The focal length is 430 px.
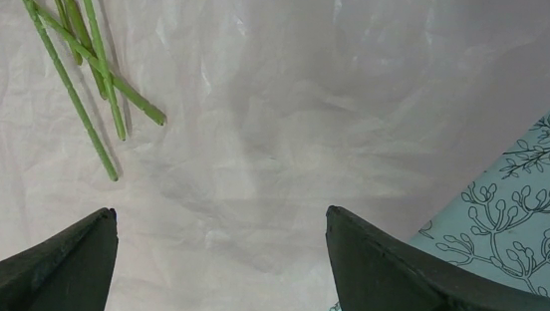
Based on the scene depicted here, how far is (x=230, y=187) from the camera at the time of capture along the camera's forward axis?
0.25m

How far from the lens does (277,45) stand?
0.22m

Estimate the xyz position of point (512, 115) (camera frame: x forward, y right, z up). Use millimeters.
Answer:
(188, 96, 16)

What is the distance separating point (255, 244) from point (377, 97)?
10.8 centimetres

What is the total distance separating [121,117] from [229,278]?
125 mm

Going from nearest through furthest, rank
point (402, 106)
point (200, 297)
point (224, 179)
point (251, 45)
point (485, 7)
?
point (485, 7) < point (402, 106) < point (251, 45) < point (224, 179) < point (200, 297)

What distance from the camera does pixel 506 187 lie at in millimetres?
195

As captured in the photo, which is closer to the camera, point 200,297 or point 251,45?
point 251,45

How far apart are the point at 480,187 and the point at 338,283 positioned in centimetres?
9.5

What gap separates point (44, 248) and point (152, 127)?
17.2 cm

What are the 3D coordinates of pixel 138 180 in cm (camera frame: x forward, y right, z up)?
(27.9, -9.1, -1.7)

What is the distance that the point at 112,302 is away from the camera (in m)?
0.32

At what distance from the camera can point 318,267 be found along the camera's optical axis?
0.24 m

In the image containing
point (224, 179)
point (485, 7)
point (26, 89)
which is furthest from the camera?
point (26, 89)

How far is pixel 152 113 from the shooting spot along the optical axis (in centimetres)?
25.9

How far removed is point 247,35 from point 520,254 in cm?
16.3

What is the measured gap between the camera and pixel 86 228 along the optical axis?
114 millimetres

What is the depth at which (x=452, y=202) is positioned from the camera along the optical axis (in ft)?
0.67

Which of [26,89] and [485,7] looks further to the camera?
[26,89]

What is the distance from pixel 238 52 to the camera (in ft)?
0.76

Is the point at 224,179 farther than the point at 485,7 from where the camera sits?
Yes

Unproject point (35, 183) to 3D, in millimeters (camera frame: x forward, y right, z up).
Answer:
(328, -194, -23)

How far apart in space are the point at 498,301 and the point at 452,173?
0.14 meters
